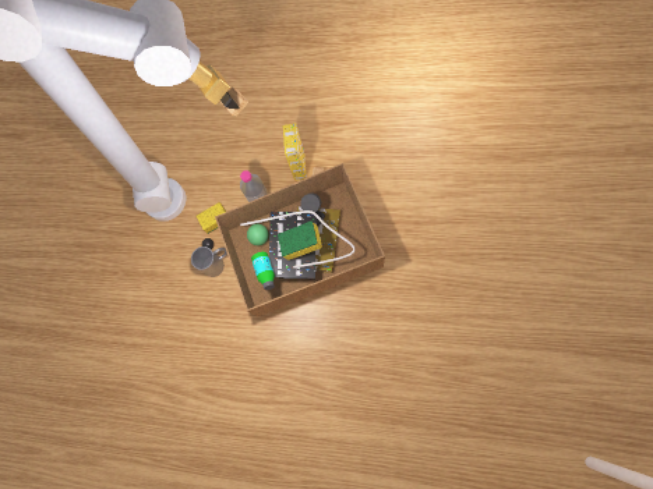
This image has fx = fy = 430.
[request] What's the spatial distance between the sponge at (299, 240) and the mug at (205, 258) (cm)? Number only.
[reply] 34
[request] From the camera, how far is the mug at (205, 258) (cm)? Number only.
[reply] 133
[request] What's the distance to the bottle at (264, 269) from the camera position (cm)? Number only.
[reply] 119
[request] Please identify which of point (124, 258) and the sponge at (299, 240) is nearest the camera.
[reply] sponge at (299, 240)
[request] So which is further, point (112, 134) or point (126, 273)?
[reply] point (126, 273)
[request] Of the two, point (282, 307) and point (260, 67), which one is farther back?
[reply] point (260, 67)
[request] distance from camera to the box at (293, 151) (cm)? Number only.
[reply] 123
